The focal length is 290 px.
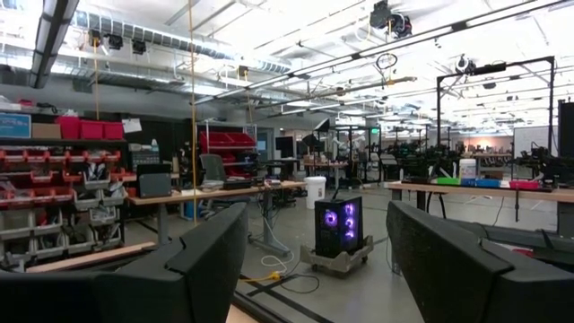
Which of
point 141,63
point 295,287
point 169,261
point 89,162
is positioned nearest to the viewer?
point 169,261

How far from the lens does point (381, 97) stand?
4.979 meters

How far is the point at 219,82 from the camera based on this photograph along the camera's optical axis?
5.018 m

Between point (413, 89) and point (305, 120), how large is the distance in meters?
1.936

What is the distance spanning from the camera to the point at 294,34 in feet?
13.073

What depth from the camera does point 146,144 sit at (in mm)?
4408

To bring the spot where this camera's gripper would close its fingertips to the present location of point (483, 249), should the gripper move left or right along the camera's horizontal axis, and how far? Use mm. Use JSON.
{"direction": "right", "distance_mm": 35}

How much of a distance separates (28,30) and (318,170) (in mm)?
4307

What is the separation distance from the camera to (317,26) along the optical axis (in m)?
3.745

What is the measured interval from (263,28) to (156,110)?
92.30 inches

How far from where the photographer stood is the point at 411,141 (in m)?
4.902

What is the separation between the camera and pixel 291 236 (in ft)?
11.231

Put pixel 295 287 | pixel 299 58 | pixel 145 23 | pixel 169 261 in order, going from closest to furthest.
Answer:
pixel 169 261, pixel 295 287, pixel 145 23, pixel 299 58

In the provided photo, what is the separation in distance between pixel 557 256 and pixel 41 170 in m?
3.025

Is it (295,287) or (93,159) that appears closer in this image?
(93,159)

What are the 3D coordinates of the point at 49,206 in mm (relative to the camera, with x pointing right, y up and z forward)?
(-1432, -265, 1723)

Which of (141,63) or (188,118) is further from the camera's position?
(188,118)

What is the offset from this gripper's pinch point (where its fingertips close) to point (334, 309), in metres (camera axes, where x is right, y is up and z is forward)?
(0.299, -0.953, 1.794)

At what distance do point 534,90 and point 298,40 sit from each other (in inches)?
134.18

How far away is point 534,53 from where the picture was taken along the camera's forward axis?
4.147m

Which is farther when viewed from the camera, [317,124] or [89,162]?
[317,124]

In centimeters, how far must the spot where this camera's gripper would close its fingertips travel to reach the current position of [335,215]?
246.5

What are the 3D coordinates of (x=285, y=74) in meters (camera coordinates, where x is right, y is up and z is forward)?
(-0.042, 1.501, 4.964)

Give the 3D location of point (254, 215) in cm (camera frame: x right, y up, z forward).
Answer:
(-47.0, -73.7, 403.3)

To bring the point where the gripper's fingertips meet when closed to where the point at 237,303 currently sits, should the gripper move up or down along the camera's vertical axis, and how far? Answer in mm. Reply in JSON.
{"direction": "down", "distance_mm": 224}

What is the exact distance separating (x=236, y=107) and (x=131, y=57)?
1.809 metres

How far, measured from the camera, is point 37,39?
3.081m
